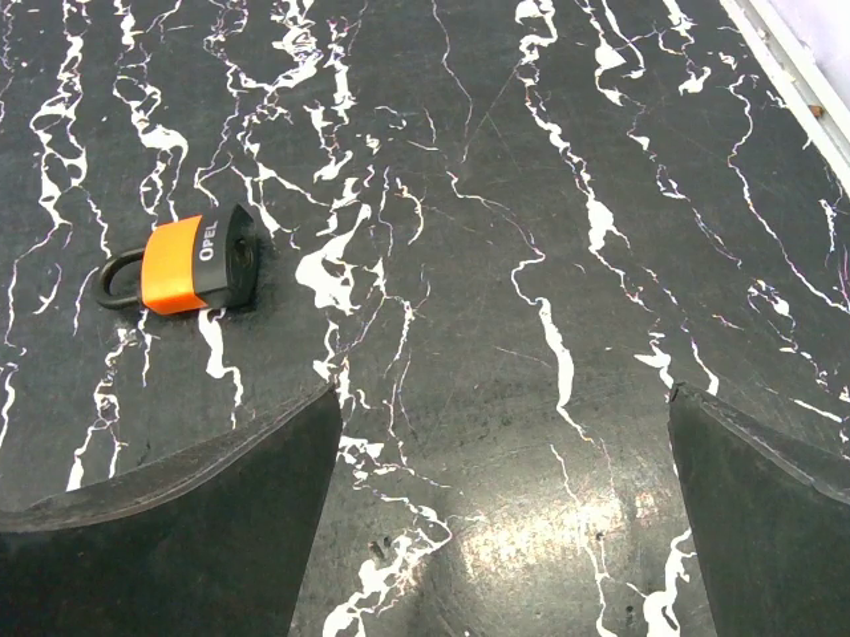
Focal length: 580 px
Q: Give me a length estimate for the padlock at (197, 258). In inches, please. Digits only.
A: 2.9
